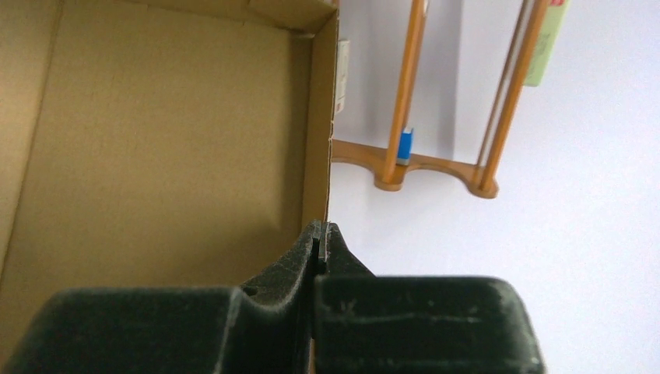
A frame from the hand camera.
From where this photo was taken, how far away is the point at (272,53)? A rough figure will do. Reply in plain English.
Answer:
It's 7 inches away.
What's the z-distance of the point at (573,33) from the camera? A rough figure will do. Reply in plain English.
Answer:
Maybe 20 inches.
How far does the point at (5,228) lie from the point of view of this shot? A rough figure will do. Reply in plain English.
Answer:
Depth: 6 inches.
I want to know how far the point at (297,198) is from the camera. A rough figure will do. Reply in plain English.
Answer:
I'd say 7 inches.
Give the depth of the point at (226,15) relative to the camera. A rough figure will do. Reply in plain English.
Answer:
I'd say 7 inches.
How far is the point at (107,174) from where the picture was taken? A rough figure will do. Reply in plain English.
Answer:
Somewhere near 6 inches.
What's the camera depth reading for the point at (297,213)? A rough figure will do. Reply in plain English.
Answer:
It's roughly 7 inches from the lens.
